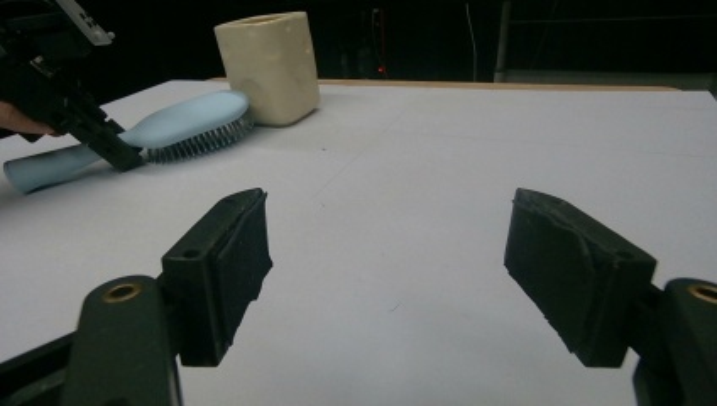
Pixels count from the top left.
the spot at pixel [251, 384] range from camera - 0.15 meters
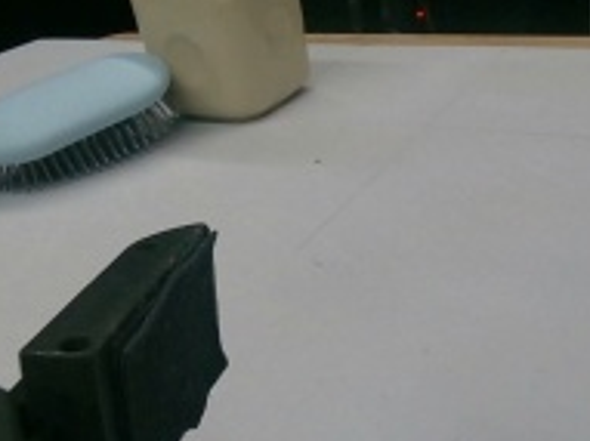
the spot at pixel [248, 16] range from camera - 0.40 meters
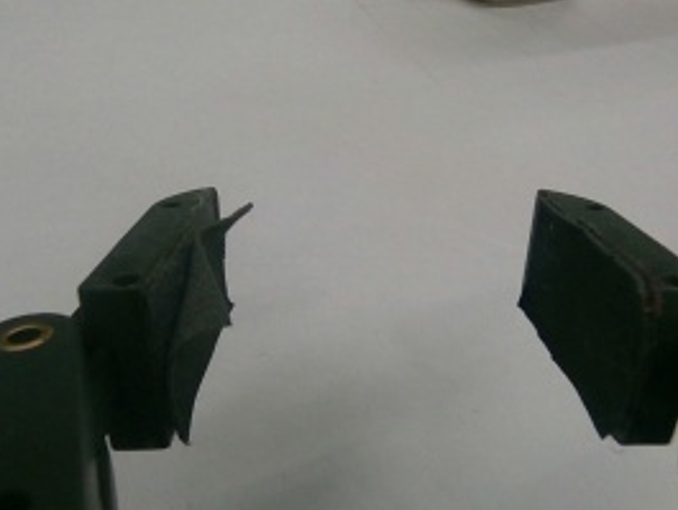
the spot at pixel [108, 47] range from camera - 0.24 meters
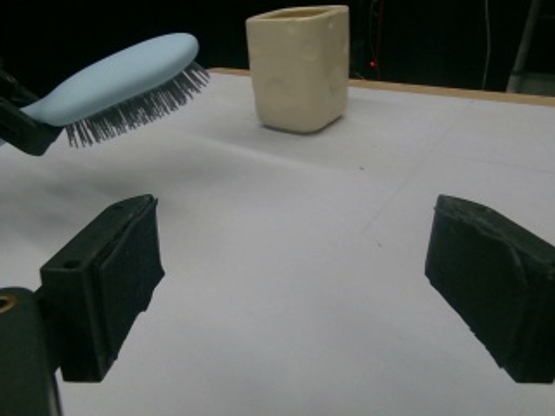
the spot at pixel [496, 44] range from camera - 1.39 meters
